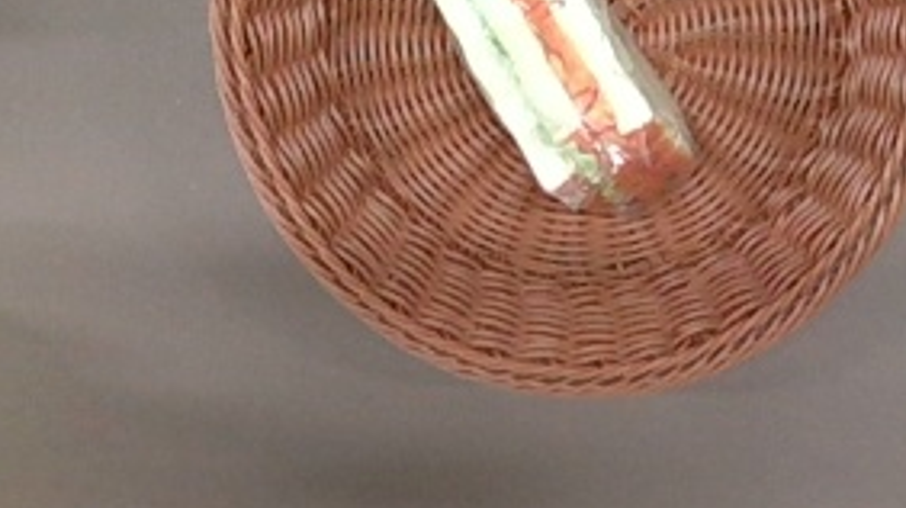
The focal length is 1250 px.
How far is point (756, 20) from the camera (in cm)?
52.3
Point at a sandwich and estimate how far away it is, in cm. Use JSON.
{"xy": [602, 133], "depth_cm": 43.2}
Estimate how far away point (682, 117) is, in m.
0.487
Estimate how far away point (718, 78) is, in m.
0.532
